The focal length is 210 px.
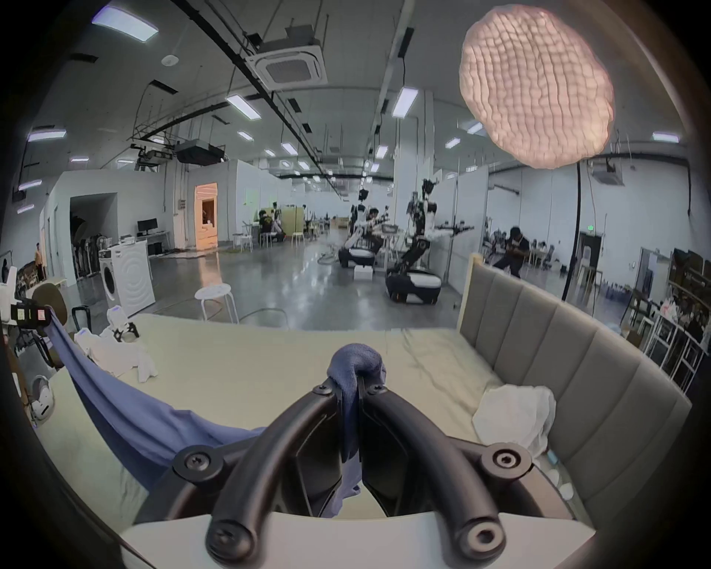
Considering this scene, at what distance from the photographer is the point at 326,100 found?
4.566 meters

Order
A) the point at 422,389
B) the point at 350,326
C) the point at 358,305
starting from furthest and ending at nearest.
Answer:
the point at 358,305
the point at 350,326
the point at 422,389

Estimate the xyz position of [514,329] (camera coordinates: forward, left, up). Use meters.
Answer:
(0.582, -0.544, -0.152)

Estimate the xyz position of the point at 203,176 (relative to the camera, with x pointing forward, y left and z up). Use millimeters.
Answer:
(5313, 5198, 3710)

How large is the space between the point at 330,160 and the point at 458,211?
5.681m

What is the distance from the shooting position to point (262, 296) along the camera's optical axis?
2.573 meters

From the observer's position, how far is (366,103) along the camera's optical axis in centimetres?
467.5

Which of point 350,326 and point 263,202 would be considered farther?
point 263,202

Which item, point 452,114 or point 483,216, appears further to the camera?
point 452,114

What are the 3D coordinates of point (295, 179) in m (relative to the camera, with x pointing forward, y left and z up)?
(6.524, 2.102, 3.684)

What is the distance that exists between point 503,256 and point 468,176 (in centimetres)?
176.1

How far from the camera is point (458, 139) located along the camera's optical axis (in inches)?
212.71

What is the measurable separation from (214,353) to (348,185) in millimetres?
6855

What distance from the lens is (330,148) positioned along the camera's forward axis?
21.887 feet

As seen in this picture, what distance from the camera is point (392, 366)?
0.735m

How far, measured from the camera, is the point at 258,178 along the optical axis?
20.351ft

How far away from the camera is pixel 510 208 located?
20.628 ft

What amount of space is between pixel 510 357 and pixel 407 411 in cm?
75.8

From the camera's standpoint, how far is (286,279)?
3.276m

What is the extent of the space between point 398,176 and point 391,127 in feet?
5.896

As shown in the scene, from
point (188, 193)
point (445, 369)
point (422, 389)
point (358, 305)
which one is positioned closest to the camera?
point (422, 389)

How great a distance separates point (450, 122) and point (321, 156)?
4580 millimetres

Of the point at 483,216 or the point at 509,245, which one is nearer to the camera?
the point at 483,216
